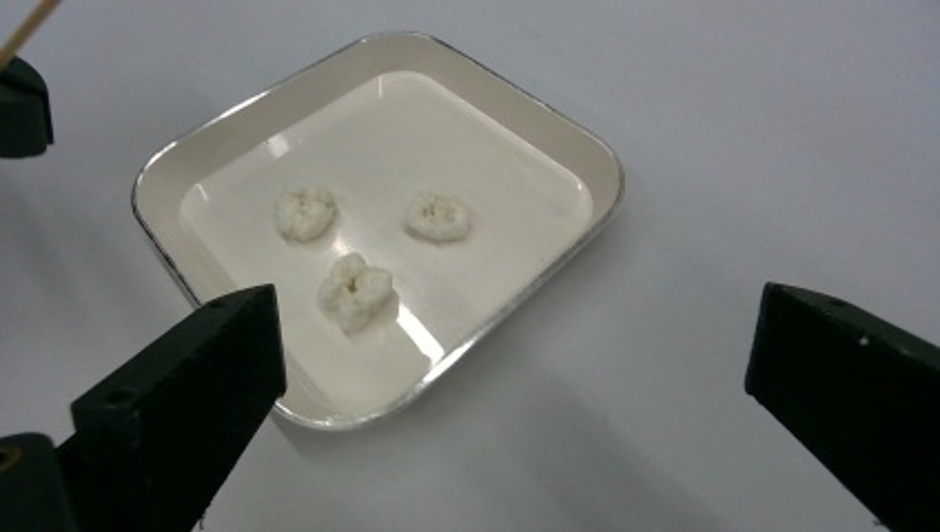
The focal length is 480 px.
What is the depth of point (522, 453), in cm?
14.5
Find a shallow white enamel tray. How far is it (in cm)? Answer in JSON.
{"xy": [395, 120], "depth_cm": 22.3}
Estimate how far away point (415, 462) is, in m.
0.145
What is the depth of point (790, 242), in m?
0.182
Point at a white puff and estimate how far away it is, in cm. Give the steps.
Pixel: (304, 207)
Endpoints: (276, 213), (333, 213)
Size in pixels = 333 - 276 = 57 px
Physical size: about 2.2 cm
Depth = focal length * physical size / size in pixels = 480 * 2.2 / 57 = 18.5 cm
